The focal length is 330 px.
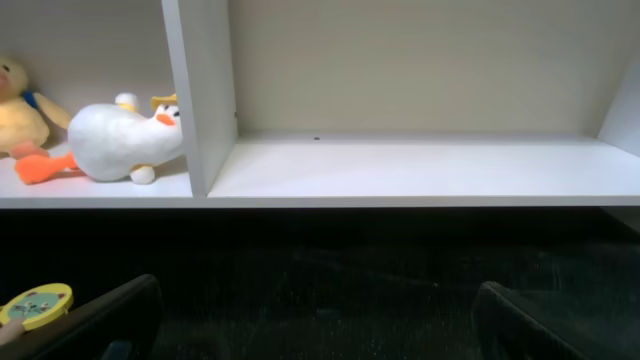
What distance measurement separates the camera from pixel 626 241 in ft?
1.351

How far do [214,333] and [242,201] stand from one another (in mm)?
118

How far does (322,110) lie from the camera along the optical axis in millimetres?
461

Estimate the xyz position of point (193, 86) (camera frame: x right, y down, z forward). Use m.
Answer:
(-0.104, -0.081, 0.272)

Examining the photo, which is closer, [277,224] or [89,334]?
[89,334]

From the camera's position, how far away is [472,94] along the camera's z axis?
45.6cm

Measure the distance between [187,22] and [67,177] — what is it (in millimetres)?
216

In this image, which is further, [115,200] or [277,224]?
[277,224]

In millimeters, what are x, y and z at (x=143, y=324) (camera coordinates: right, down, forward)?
(-46, 38, 86)

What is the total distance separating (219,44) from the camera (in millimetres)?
362

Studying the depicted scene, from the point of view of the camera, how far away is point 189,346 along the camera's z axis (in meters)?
0.274

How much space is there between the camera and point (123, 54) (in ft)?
1.331

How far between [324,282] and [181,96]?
0.737 ft

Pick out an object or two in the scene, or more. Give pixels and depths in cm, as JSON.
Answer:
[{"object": "rattle drum", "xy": [35, 302], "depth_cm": 29.2}]

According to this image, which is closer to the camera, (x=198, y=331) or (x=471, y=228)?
(x=198, y=331)

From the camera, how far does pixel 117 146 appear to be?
12.12 inches

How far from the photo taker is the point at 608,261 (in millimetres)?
376

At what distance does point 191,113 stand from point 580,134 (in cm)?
54.0
